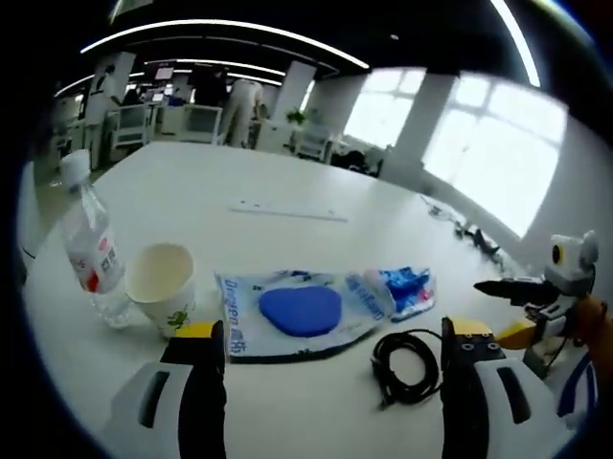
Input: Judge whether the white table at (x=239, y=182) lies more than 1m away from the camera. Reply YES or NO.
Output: NO
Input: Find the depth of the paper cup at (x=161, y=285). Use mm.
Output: Around 134mm
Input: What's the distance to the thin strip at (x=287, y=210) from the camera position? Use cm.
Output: Around 46.1cm
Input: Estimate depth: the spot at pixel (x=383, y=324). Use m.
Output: Around 0.270m
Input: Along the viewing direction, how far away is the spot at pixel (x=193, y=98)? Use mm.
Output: Around 1776mm
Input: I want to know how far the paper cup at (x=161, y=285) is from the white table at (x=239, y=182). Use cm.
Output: Around 43.1cm
